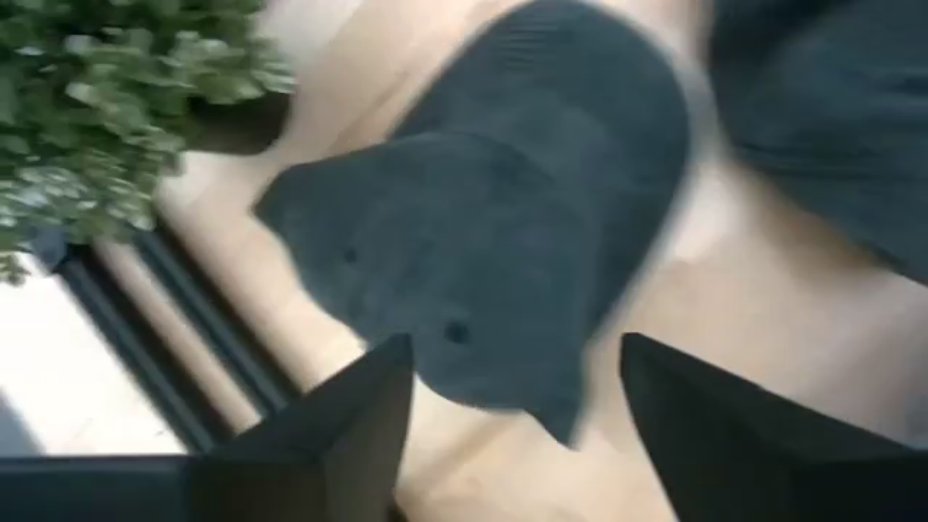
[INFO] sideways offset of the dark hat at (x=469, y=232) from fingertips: 1.0 centimeters left
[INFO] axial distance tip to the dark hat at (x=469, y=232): 9.9 centimeters
